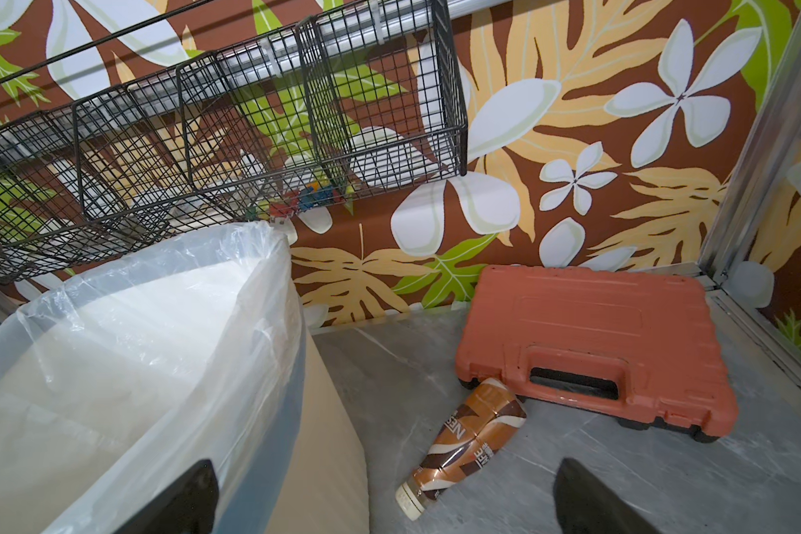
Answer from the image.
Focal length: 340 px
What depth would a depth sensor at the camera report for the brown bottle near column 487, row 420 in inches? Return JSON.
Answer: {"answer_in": 14.0}
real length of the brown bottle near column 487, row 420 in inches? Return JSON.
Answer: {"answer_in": 6.4}
